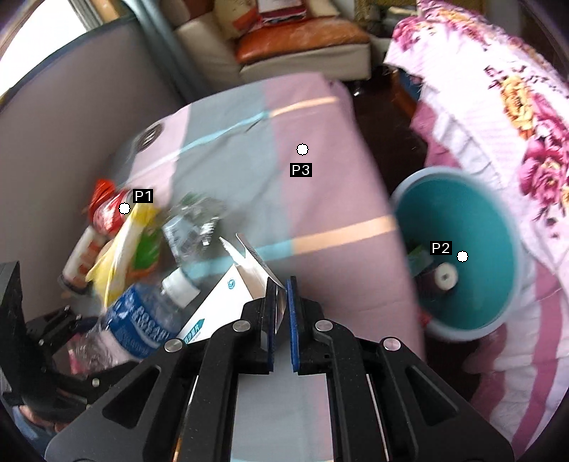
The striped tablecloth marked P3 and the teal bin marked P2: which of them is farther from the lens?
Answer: The teal bin is further away.
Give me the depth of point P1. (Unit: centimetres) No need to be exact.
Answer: 21 cm.
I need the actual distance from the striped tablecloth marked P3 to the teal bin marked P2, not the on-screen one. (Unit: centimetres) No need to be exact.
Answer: My estimate is 36 cm.
